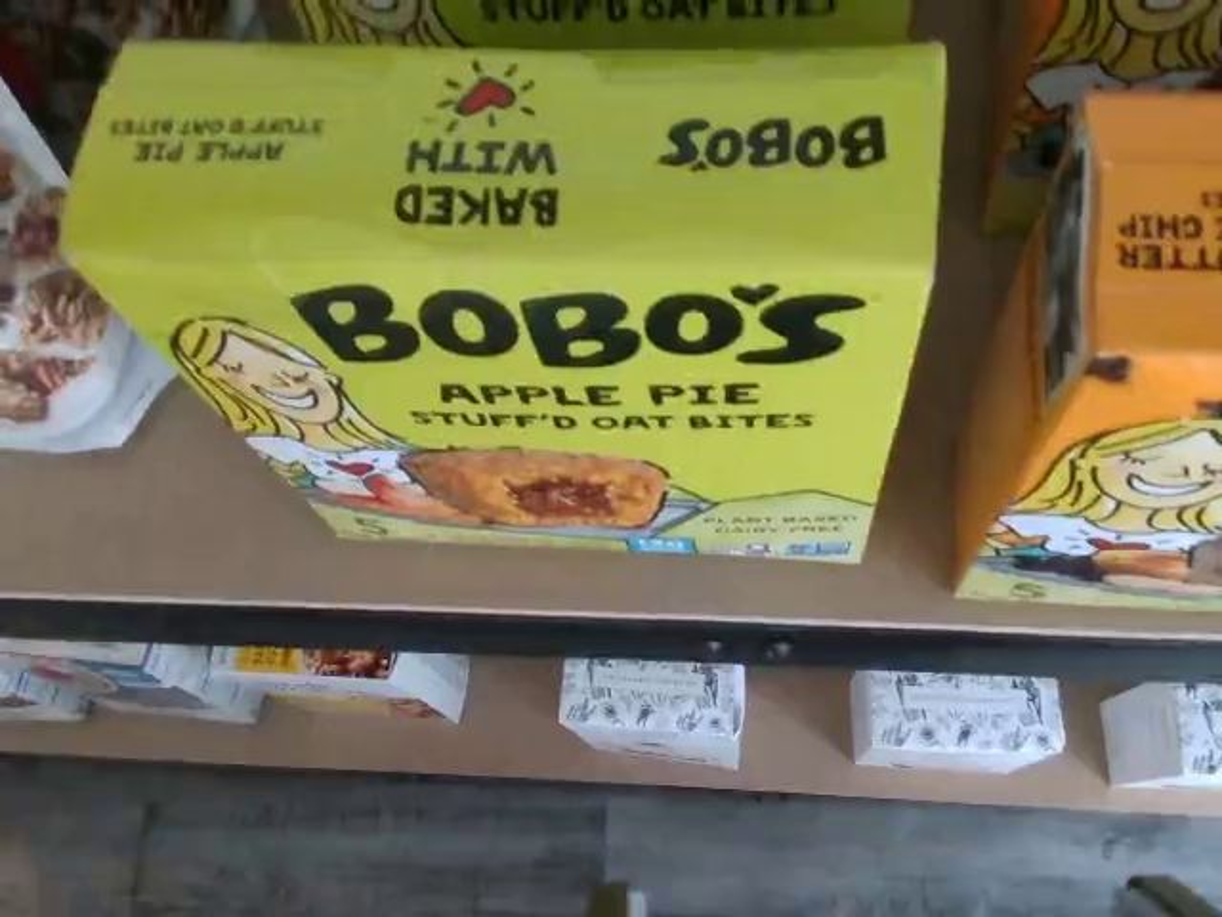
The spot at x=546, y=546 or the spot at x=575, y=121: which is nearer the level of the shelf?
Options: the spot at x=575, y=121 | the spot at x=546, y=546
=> the spot at x=546, y=546
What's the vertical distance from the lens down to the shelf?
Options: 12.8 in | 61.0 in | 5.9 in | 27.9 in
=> 12.8 in
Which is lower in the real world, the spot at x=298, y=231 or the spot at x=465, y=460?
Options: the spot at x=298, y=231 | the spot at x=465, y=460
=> the spot at x=465, y=460
